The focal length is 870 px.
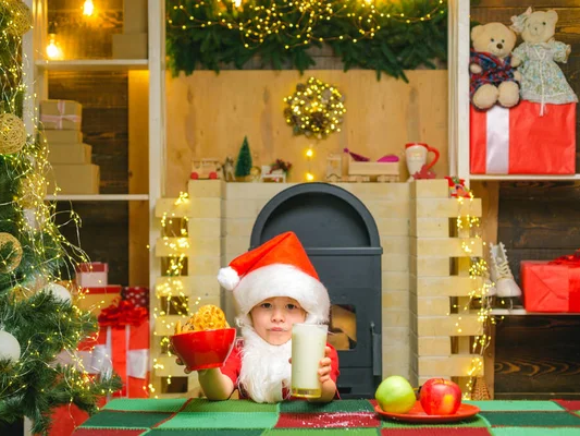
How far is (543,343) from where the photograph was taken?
4503mm

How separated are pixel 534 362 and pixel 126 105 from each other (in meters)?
2.47

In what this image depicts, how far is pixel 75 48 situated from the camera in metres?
4.46

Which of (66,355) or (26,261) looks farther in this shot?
(66,355)

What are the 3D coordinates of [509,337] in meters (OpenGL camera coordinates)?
(1.13, -0.61, -4.50)

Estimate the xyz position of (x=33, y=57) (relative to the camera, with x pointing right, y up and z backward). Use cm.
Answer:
(-118, 74, -400)

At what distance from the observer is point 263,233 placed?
152 inches

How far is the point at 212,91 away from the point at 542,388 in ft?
7.43

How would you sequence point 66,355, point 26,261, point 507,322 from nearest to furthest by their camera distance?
point 26,261 → point 66,355 → point 507,322

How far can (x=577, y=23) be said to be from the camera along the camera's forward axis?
14.6ft

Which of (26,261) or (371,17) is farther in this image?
(371,17)

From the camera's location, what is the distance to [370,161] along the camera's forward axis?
4.19 m

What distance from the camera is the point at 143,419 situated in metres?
1.76

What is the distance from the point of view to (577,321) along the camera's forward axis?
450cm

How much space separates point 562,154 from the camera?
13.3 feet

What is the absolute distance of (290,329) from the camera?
2.53 m

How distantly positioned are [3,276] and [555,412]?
188 centimetres

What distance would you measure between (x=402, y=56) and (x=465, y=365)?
1557 mm

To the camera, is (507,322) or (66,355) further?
(507,322)

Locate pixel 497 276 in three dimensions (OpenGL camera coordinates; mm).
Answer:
(963, -270, -4059)

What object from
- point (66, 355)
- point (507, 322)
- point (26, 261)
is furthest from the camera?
point (507, 322)

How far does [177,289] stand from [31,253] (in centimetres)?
90

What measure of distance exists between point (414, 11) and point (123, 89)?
1517 mm
